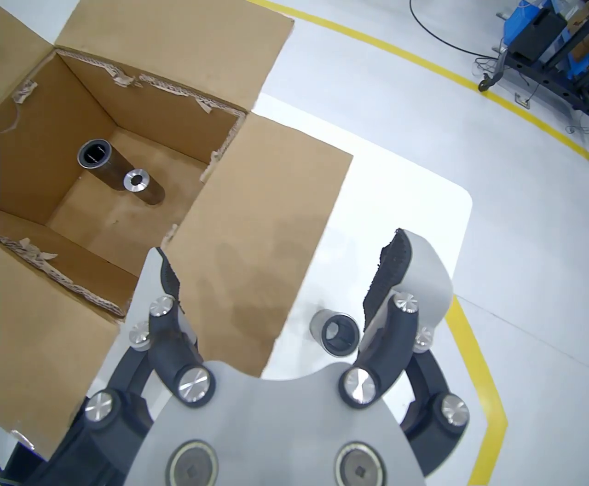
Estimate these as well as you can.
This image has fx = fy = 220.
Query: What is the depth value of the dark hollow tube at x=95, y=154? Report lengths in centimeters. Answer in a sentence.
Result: The distance between the lens and the dark hollow tube at x=95, y=154 is 31.9 cm.
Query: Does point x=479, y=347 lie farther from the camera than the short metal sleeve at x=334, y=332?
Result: yep
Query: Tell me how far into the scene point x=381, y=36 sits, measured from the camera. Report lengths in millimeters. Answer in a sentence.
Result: The distance from the camera to point x=381, y=36 is 1482 mm.
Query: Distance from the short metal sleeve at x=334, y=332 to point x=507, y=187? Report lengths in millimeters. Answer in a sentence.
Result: Point x=507, y=187 and the short metal sleeve at x=334, y=332 sit about 1508 mm from each other.
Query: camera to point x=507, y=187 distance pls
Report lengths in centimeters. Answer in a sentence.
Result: The depth of point x=507, y=187 is 111.7 cm.
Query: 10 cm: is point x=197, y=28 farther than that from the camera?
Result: yep
